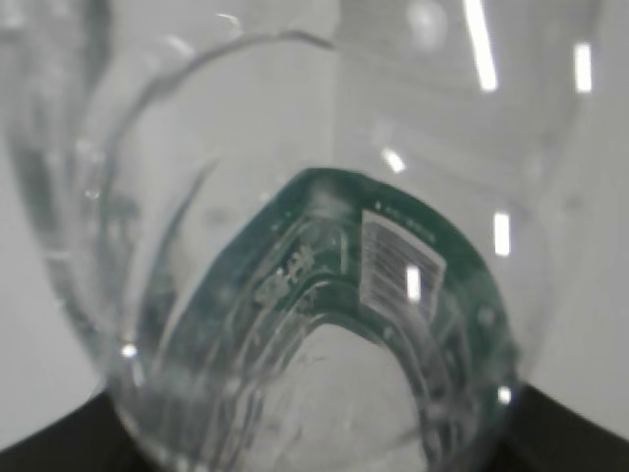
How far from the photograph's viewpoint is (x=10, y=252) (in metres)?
0.348

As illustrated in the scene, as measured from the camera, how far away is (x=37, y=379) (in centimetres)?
36.4

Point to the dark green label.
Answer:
(333, 246)

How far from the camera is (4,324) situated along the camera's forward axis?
36.3cm

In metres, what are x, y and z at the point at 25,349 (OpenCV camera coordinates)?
(-0.217, 0.098, 0.362)

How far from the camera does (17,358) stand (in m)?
0.365

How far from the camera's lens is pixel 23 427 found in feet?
1.219

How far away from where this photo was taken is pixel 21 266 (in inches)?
13.78

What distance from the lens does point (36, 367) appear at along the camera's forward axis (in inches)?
14.25

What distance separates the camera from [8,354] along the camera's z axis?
0.366m
